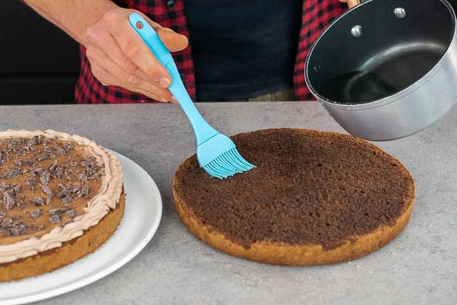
**Question:** If I drew a straight line from the blue brush bristles at (228,164) to the browned cake top at (298,189), how long would it be? No need to be exact. Tell me briefly.
**Answer:** Approximately 8 centimeters.

**Question:** If I drew a straight line from the blue silicone pastry brush at (205,135) to the spot at (89,242), how long would it be? No need to be exact. Tell me briefly.
**Answer:** Approximately 18 centimeters.

**Question:** If I drew a straight line from the brush handle at (176,79) to the spot at (425,42), how long would it be? No need to be exact. Tell me briefly.
**Answer:** Approximately 25 centimeters.

**Question:** If I drew a straight line from the spot at (158,260) to the spot at (312,11), how long would it be? No need to be exact. Tell me briefly.
**Answer:** Approximately 44 centimeters.

**Question:** What distance separates the blue brush bristles from the camera? No need to be exact. Tell me briefly.
**Answer:** 89 centimeters from the camera.

